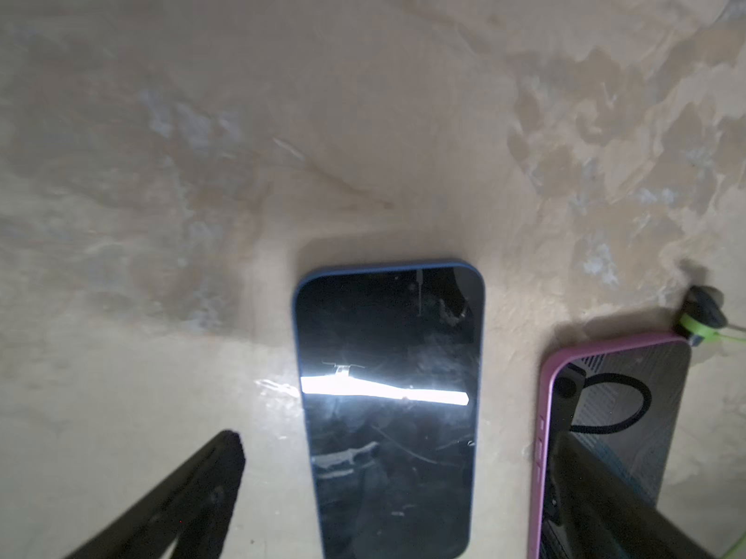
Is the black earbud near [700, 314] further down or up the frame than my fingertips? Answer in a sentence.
The black earbud near [700, 314] is further up in the frame.
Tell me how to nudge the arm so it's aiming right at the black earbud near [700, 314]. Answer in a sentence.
Lining up the fingers on the black earbud near [700, 314] means moving them 13.6 cm right and 0.7 cm up.
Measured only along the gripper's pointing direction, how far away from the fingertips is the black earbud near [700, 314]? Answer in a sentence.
In the gripper's forward direction, the gap from the tips to the black earbud near [700, 314] measures 5.6 cm.
